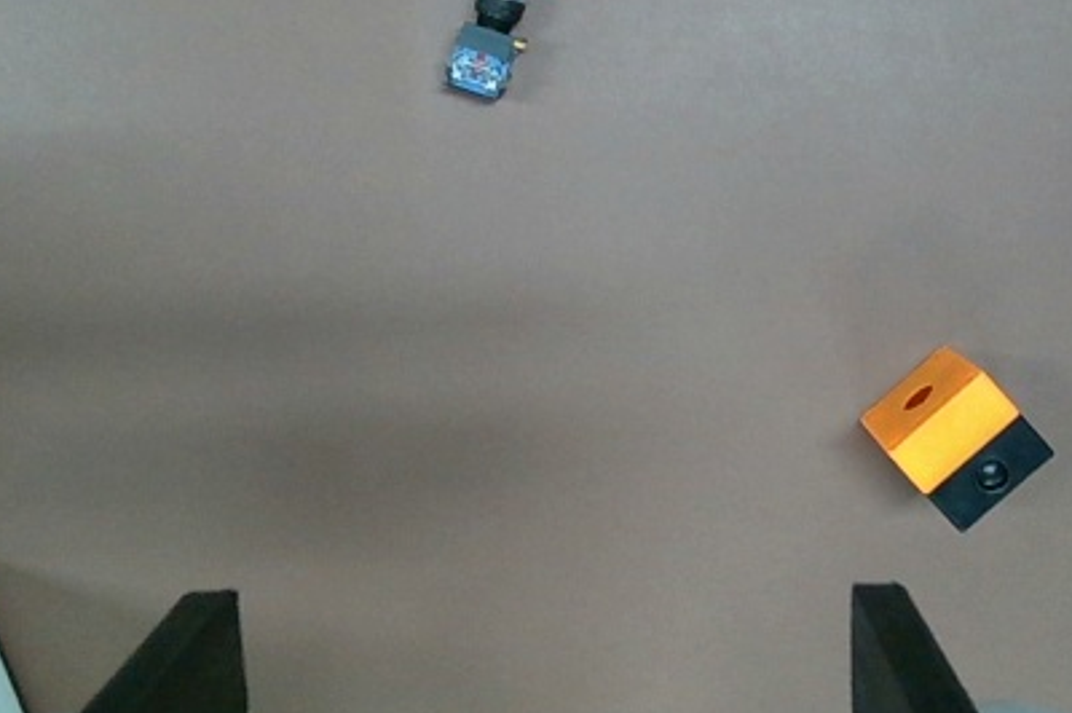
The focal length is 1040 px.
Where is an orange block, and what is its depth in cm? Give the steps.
Pixel: (933, 424)
Edge pixels: (894, 457), (986, 376)
Size in the image = √((986 − 894)² + (457 − 376)²) = 123 px
True size ≈ 7.0 cm
Depth = focal length × true size ÷ size in the image = 1040 × 7.0 ÷ 123 = 59.2 cm
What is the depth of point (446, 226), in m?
0.655
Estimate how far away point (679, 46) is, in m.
0.644
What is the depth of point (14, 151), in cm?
65.1
